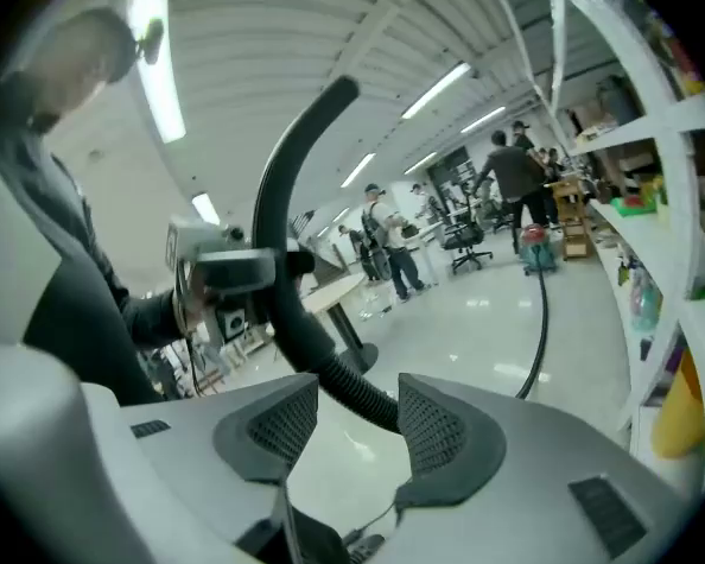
the point at 452,132 z distance from camera (m): 4.0
the point at 500,297 z distance from camera (m): 1.4
the point at 373,293 z distance from camera (m): 3.7
